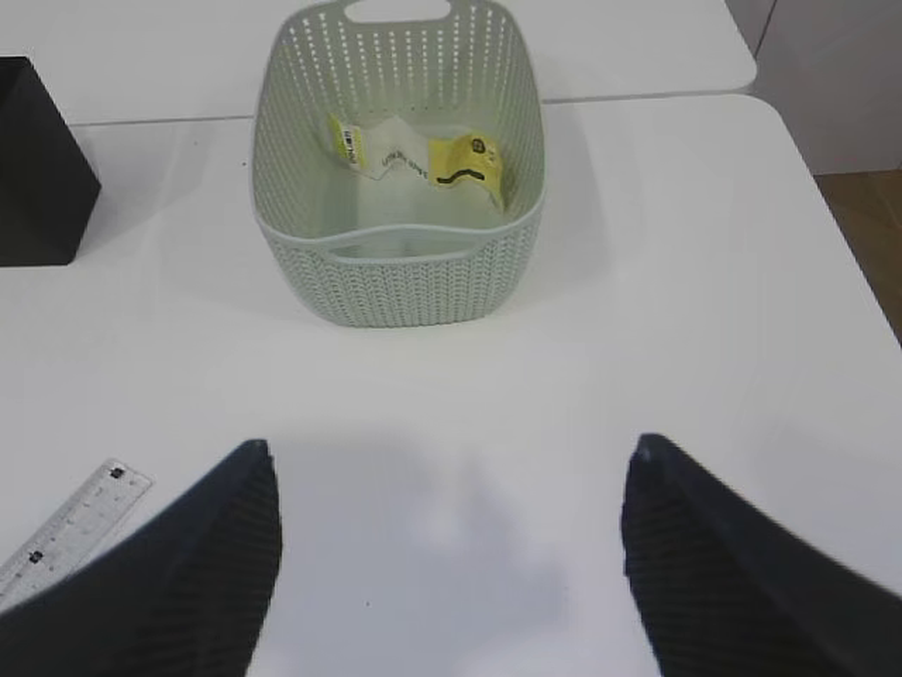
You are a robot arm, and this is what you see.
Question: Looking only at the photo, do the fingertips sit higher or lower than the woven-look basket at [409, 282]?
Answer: Lower

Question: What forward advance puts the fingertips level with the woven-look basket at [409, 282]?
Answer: 9.1 inches

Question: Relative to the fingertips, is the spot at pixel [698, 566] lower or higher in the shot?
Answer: Lower

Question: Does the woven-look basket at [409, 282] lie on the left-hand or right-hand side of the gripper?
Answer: Left

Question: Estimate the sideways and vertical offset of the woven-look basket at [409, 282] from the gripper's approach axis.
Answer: 0.6 inches left and 2.4 inches down

